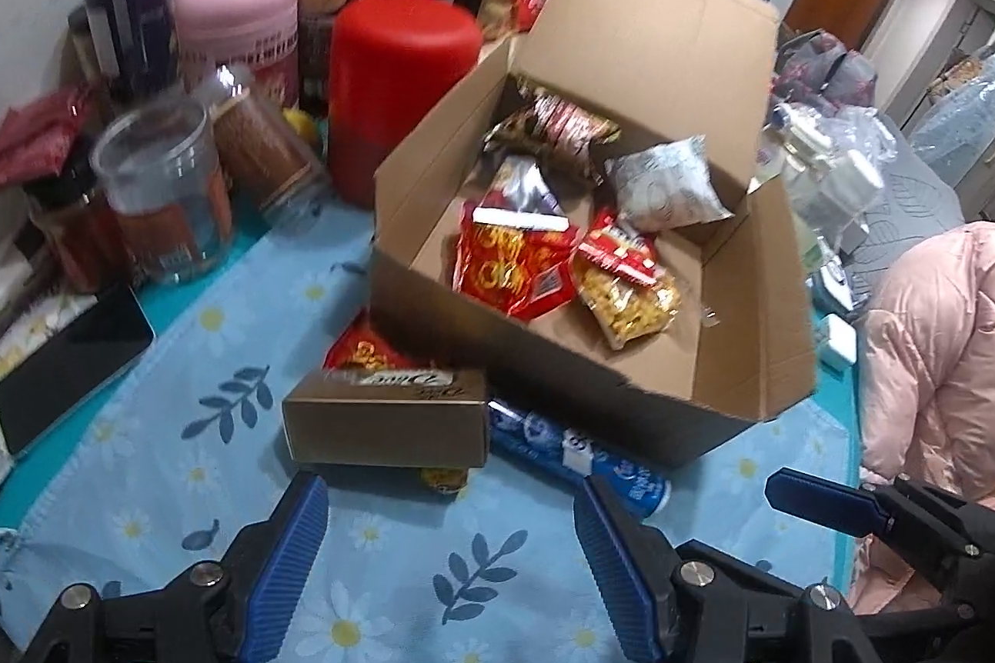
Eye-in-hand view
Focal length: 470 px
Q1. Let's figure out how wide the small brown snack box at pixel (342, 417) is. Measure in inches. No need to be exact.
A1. Roughly 2 inches

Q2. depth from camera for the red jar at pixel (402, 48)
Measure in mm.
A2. Roughly 235 millimeters

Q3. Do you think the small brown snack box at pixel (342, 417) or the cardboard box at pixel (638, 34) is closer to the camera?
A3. The small brown snack box

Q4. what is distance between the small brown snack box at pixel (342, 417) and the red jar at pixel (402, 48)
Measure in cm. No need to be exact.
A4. Roughly 21 centimeters

